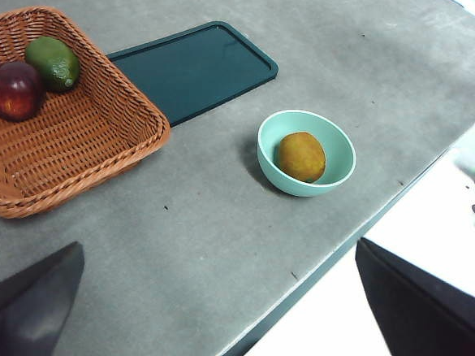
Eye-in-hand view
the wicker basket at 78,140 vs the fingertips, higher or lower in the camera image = higher
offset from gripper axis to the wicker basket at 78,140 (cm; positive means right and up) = (-17.4, -6.2)
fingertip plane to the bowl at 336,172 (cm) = 32.0
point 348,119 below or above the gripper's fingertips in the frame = above
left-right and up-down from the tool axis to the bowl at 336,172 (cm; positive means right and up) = (14.2, -10.3)
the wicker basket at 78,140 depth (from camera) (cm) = 44.7
